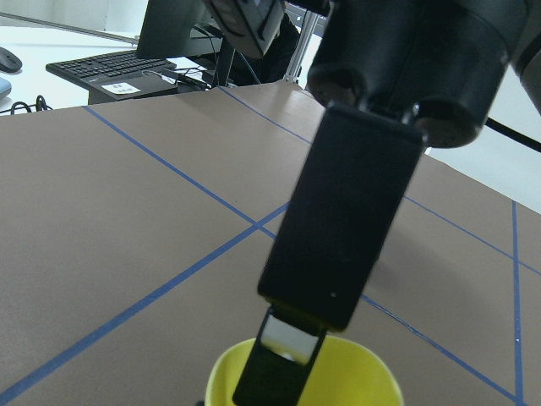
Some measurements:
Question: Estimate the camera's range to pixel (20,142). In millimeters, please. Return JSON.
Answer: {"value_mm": 557}

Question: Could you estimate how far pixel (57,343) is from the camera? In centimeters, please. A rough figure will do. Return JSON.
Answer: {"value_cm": 34}

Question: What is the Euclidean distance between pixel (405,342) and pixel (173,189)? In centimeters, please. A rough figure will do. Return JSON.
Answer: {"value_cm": 38}

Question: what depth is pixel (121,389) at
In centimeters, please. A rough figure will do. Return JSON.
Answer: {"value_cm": 33}

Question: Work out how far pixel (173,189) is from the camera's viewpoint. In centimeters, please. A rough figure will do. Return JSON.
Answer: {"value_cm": 59}

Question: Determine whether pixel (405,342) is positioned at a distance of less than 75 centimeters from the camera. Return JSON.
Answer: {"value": true}

